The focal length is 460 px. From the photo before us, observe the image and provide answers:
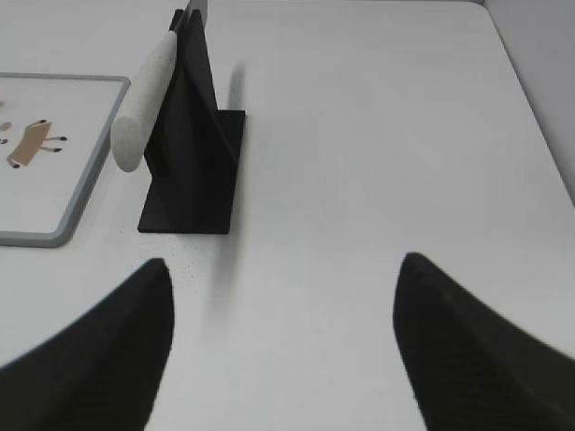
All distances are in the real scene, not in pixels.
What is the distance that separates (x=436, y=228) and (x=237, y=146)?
0.205 m

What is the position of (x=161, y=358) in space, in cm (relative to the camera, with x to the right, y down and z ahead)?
(-3.0, 3.4, 11.1)

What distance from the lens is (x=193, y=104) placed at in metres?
0.374

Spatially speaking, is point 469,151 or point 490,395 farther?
point 469,151

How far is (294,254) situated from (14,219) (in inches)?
9.60

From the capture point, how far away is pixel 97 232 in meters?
0.401

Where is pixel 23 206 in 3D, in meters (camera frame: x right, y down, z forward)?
(-0.233, -0.009, 0.410)

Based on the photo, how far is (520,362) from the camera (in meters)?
0.073

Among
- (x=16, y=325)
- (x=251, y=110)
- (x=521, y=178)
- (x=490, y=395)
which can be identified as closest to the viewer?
(x=490, y=395)

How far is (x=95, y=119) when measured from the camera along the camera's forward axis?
0.475 m

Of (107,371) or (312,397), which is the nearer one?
(107,371)

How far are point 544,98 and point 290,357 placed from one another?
38.7cm

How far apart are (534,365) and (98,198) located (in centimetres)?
41.2

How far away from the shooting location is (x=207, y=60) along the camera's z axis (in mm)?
436

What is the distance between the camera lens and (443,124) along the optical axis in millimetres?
476

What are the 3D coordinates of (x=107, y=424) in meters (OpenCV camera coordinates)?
(-0.031, 0.036, 0.082)

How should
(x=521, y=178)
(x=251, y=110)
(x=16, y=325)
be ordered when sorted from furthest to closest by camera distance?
1. (x=251, y=110)
2. (x=521, y=178)
3. (x=16, y=325)

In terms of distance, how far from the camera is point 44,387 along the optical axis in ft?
0.225

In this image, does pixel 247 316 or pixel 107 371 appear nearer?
pixel 107 371

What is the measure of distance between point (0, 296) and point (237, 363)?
19.6 cm

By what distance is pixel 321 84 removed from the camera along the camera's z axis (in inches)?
20.35

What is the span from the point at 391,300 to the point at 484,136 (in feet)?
0.712

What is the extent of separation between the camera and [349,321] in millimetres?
351
